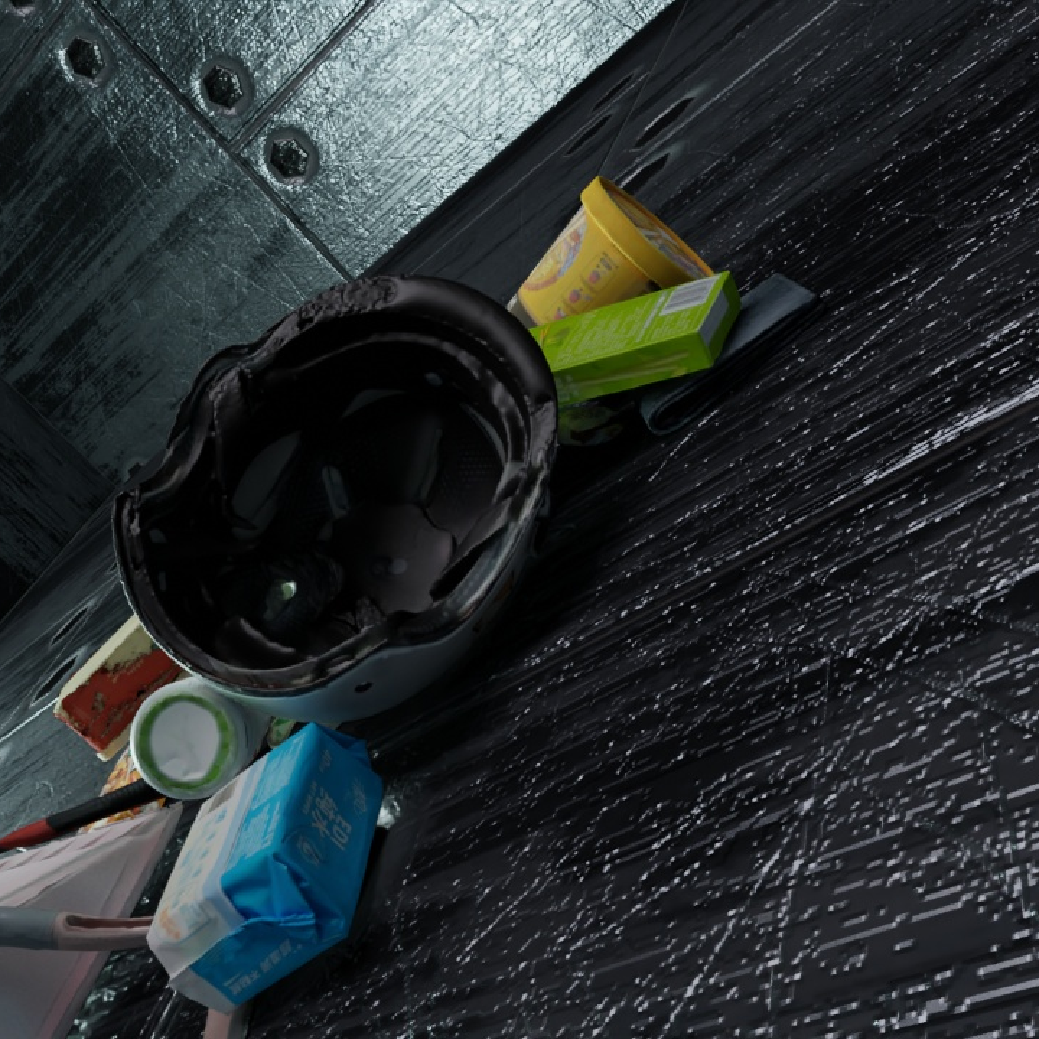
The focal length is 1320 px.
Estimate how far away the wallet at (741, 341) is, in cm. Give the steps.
Edge pixels: (643, 423), (797, 282)
Physical size: about 12.6 cm
Apparent size = sqrt((797 - 643)^2 + (423 - 282)^2) = 209 px
Distance = focal length * physical size / apparent size = 1320 * 12.6 / 209 = 79.6 cm
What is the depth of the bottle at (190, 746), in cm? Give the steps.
Edge pixels: (139, 708), (247, 766)
Physical size: about 7.8 cm
Apparent size = sqrt((247 - 139)^2 + (766 - 708)^2) = 123 px
Distance = focal length * physical size / apparent size = 1320 * 7.8 / 123 = 83.7 cm
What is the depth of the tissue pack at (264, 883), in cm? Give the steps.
Edge pixels: (331, 729), (212, 1009)
Physical size: about 14.8 cm
Apparent size = sqrt((331 - 212)^2 + (1009 - 729)^2) = 304 px
Distance = focal length * physical size / apparent size = 1320 * 14.8 / 304 = 64.3 cm
